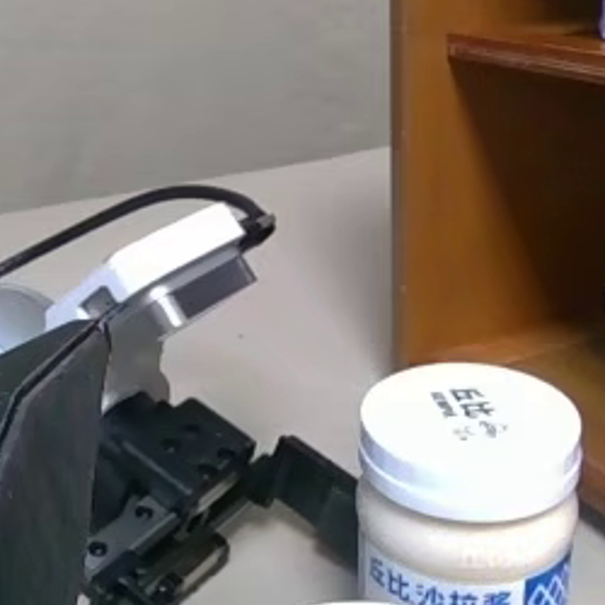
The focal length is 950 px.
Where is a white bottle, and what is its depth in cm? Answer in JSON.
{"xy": [473, 446], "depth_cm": 22.4}
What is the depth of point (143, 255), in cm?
29.2
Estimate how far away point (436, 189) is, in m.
0.393
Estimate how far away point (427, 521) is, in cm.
22.1
